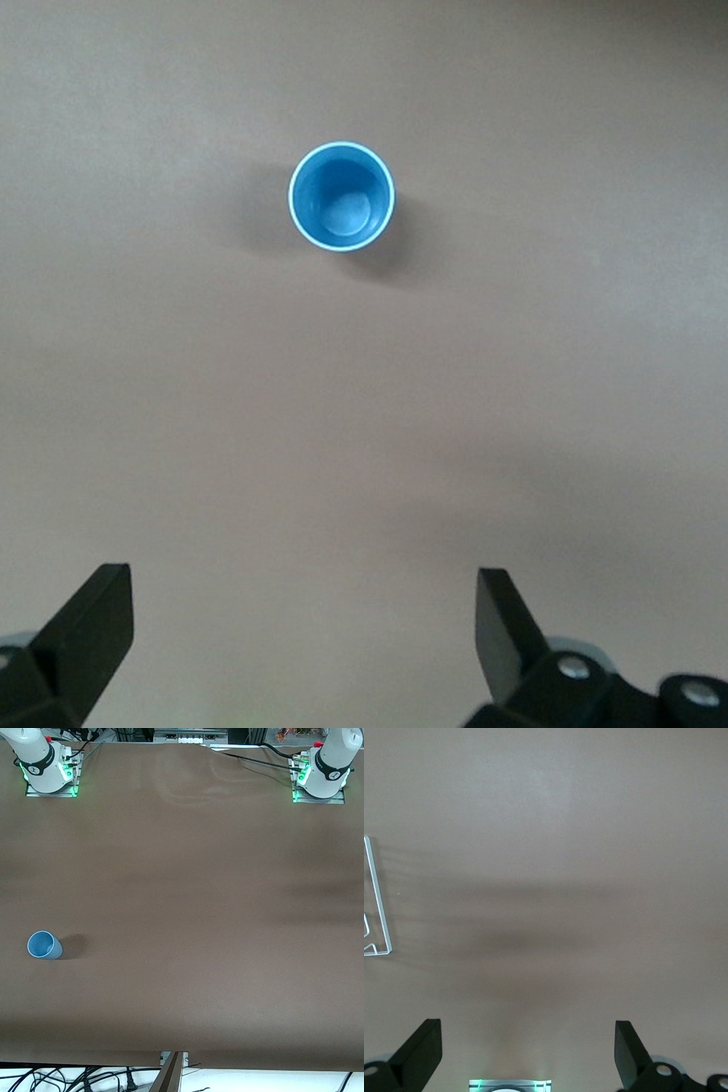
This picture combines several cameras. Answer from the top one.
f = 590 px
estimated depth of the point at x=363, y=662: 61.3 cm
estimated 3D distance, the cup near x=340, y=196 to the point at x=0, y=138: 31.4 cm
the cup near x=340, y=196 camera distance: 53.7 cm
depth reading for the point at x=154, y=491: 57.9 cm
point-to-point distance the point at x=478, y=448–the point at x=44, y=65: 53.2 cm
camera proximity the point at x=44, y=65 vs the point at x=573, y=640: the point at x=44, y=65
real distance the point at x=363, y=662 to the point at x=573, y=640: 21.9 cm
